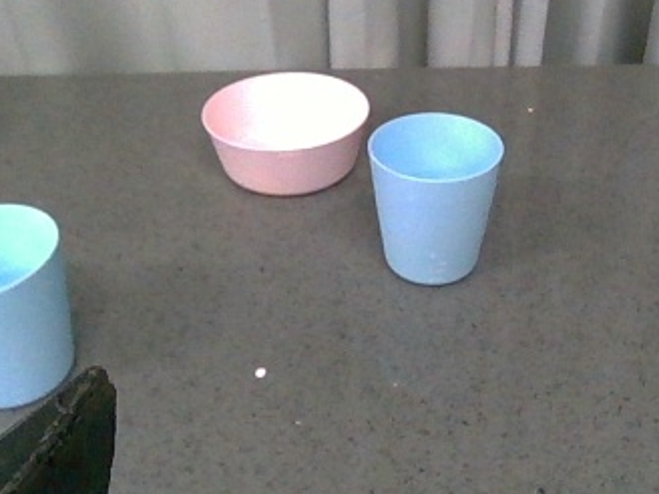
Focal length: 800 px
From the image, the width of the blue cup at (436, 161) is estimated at 6.5 centimetres.
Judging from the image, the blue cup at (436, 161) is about 10.4 centimetres long.
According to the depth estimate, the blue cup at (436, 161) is 49.2 centimetres from the camera.
